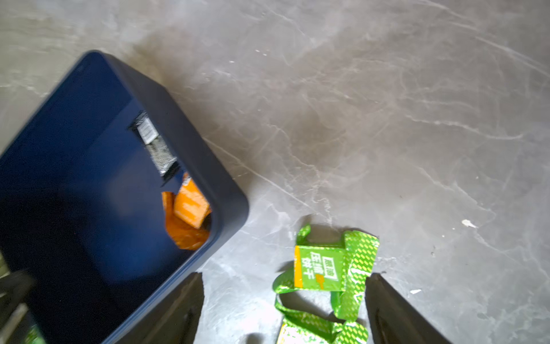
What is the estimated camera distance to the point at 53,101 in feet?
0.574

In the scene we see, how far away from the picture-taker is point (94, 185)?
0.227m

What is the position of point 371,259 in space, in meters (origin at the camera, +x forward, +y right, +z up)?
(0.165, 0.079, -0.069)

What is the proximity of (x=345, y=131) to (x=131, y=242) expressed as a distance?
9.86 inches

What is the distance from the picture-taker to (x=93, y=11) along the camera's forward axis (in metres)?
0.242

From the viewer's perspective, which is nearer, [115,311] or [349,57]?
[349,57]

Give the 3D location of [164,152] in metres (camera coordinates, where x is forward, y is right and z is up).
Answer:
(0.192, -0.113, 0.018)

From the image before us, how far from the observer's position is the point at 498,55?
158 millimetres

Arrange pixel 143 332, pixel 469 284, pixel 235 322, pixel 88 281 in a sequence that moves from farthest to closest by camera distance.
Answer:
1. pixel 88 281
2. pixel 235 322
3. pixel 469 284
4. pixel 143 332

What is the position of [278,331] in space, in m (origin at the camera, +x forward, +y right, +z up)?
(0.181, 0.000, -0.139)

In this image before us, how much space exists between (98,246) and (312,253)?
0.243 m

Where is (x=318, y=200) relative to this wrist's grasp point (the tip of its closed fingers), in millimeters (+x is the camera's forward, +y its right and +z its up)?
(84, 37, 26)

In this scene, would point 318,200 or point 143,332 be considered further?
point 318,200

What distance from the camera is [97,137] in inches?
8.93

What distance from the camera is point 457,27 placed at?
0.541 feet

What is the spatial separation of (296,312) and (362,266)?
6.8 centimetres

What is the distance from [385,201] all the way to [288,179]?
0.288ft

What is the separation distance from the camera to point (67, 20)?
250mm

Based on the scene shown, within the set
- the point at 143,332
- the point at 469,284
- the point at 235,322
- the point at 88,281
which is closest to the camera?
the point at 143,332

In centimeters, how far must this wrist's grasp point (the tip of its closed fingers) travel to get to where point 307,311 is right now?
11.0

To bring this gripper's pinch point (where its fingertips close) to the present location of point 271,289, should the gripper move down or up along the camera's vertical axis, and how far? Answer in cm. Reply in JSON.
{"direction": "down", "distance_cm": 5.3}

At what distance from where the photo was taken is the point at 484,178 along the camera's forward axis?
0.156 metres

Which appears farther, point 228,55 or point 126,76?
point 228,55

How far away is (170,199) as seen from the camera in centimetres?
17.8

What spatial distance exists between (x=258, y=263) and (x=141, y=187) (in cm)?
15.1

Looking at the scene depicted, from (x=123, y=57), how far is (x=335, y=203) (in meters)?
0.288

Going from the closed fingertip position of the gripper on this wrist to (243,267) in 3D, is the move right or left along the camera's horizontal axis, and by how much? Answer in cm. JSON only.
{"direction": "left", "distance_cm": 3.5}
